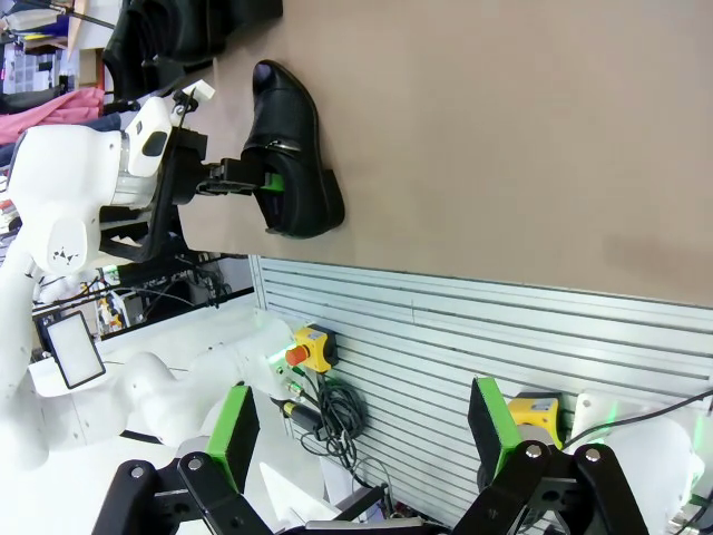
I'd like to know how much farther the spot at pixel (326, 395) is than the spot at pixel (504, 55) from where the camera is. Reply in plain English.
Close to 57.6 cm.

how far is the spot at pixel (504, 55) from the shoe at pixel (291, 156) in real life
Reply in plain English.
That's roughly 27.5 cm.

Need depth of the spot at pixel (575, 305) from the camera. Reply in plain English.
It's roughly 46.7 cm from the lens.

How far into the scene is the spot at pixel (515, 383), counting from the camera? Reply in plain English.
Approximately 56.3 cm.

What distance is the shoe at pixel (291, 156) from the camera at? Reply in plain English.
Depth: 47.8 cm.

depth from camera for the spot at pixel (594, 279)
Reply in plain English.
Roughly 32.1 cm.

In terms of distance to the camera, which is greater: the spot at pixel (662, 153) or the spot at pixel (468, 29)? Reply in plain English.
The spot at pixel (468, 29) is further away.

